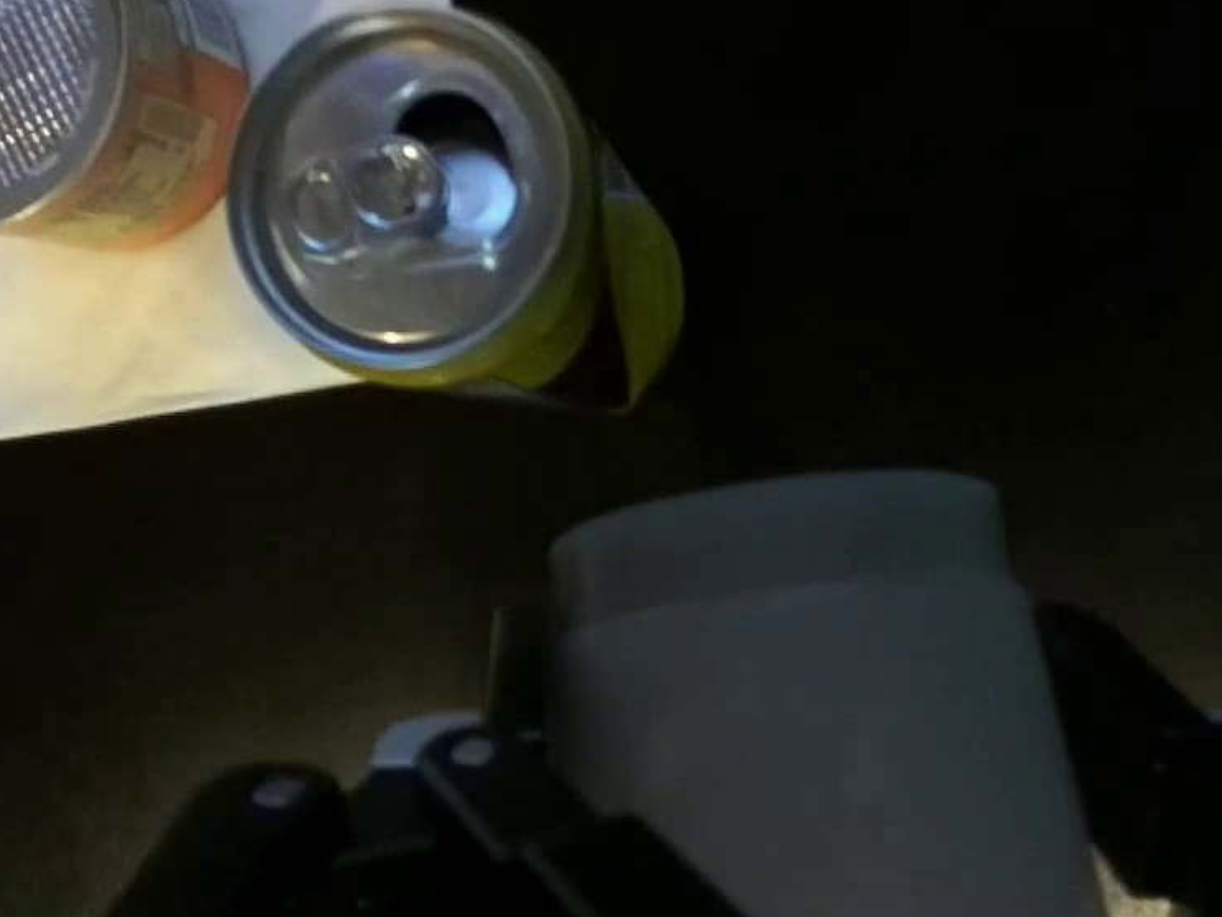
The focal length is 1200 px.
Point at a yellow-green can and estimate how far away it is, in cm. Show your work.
Pixel: (455, 245)
Opposite edges: (441, 387), (481, 19)
Size in the image = sqrt((481 - 441)^2 + (387 - 19)^2) = 370 px
Physical size ≈ 5.5 cm
Distance = focal length * physical size / size in the image = 1200 * 5.5 / 370 = 17.8 cm
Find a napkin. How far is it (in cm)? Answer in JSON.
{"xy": [104, 336], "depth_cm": 36.5}
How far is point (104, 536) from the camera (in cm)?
37.0
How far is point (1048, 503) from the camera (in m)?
0.30
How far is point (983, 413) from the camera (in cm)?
30.6
